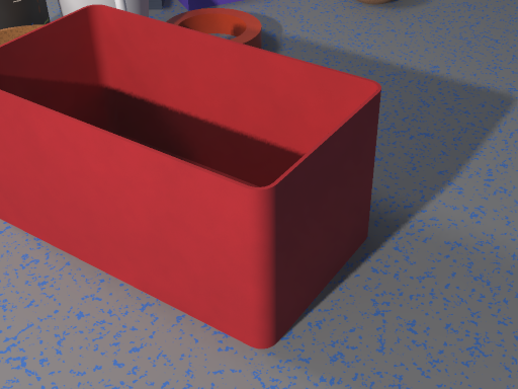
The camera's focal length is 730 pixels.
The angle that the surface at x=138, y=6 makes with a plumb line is 4 deg.
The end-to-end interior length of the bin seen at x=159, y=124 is 25.9 centimetres.
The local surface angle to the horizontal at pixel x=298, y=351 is 0 deg.
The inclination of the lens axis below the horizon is 36 deg.
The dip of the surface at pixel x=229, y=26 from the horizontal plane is 90 deg.
